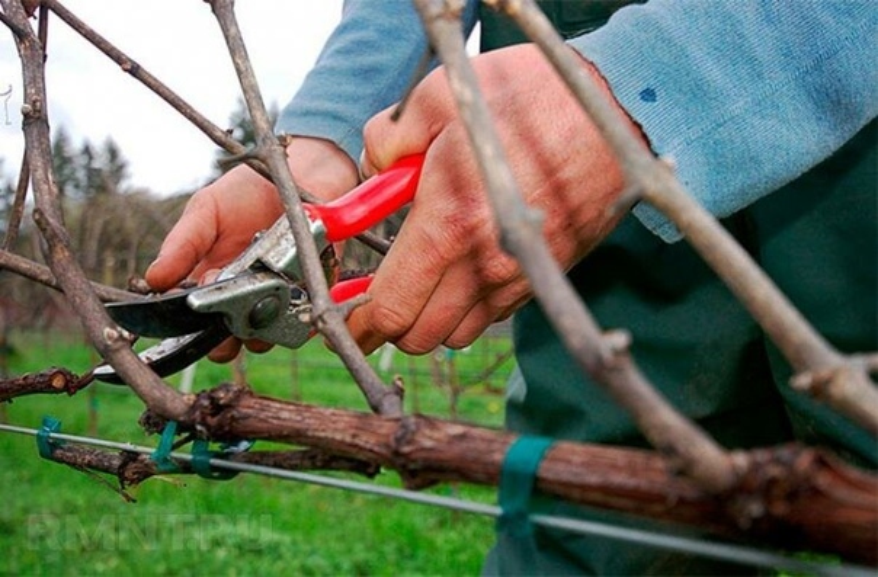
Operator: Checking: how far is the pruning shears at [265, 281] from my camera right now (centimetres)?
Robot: It's 60.4 cm away.
